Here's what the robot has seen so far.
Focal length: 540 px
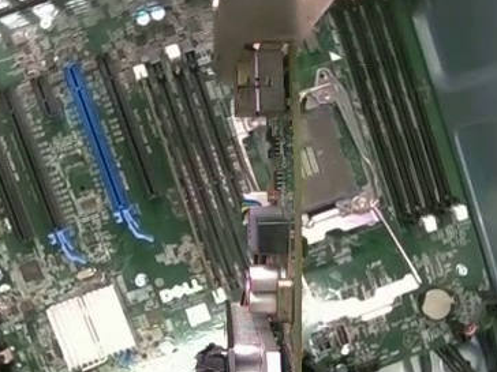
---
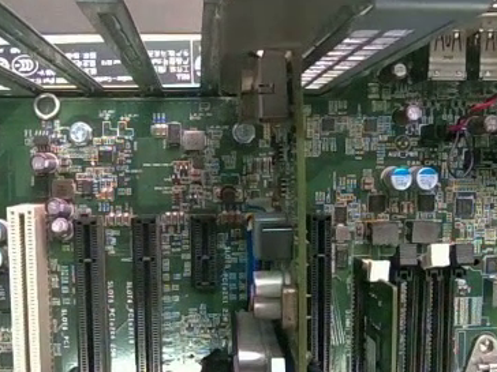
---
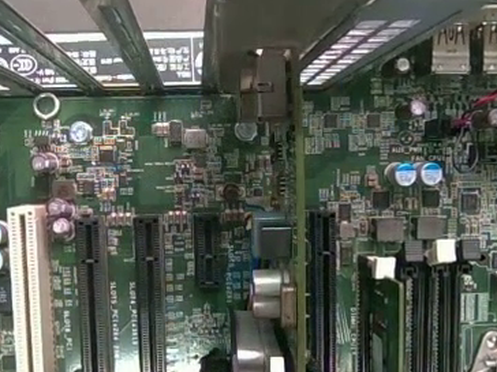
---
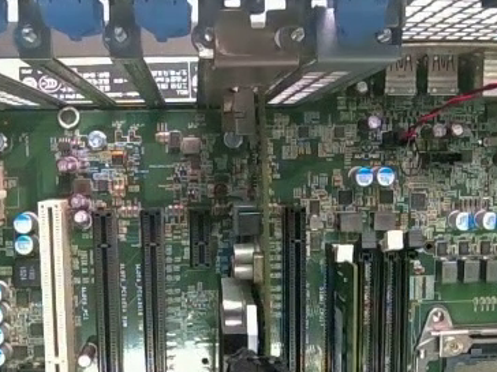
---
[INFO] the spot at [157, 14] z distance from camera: 11 centimeters
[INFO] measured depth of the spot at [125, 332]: 23 centimeters
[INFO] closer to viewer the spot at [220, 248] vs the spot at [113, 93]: The spot at [113, 93]
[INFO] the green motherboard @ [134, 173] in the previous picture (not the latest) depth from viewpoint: 19 centimeters
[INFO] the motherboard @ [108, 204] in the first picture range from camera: 33 centimeters
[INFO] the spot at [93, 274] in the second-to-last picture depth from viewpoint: 19 centimeters
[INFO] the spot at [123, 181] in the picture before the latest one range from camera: 19 centimeters
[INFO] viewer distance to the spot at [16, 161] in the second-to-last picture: 19 centimeters
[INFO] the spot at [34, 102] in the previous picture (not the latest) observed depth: 19 centimeters
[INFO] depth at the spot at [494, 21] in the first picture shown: 26 centimeters
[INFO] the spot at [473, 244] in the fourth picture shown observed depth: 25 centimeters
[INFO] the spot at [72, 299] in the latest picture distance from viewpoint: 23 centimeters
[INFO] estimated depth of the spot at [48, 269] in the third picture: 19 centimeters
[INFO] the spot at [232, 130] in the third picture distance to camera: 19 centimeters
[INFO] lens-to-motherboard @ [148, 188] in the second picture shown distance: 19 centimeters
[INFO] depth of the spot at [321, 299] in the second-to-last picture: 19 centimeters
